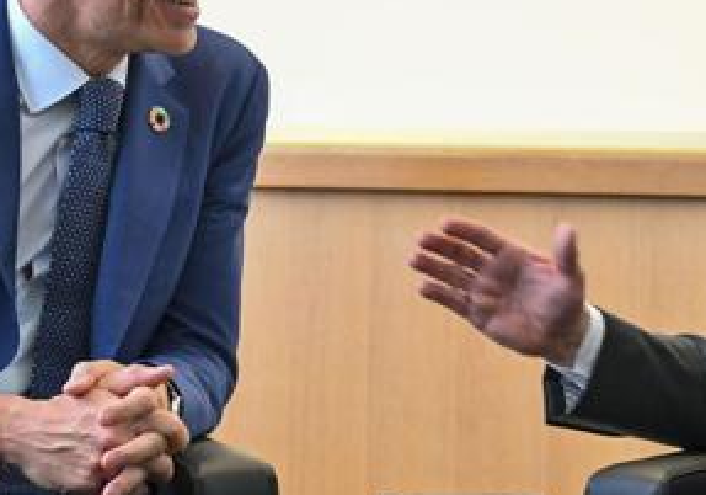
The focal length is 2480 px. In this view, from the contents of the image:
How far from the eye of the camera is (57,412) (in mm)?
2898

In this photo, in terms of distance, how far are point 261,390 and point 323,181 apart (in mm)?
384

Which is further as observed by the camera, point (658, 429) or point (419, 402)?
point (419, 402)

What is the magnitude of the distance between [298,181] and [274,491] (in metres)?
1.37

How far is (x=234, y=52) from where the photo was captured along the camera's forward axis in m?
3.37

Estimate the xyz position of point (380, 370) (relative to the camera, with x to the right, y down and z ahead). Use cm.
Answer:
(5, 21, 419)

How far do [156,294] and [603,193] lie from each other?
1093 millimetres

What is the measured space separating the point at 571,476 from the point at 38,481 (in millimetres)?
1395

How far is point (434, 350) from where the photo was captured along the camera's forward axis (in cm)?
416

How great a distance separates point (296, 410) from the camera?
4236mm

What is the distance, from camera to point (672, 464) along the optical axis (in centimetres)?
286

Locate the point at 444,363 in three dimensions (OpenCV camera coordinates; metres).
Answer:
(0.15, 0.19, 4.15)

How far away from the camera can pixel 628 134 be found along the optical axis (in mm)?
4366

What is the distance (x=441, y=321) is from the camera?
4.14 metres

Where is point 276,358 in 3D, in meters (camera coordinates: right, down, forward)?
(-0.13, 0.19, 4.25)

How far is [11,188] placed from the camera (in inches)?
121

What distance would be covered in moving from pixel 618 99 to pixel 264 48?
0.67 metres

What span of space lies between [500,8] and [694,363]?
1526mm

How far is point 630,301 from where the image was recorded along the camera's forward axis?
13.3 ft

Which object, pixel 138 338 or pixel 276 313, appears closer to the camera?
pixel 138 338
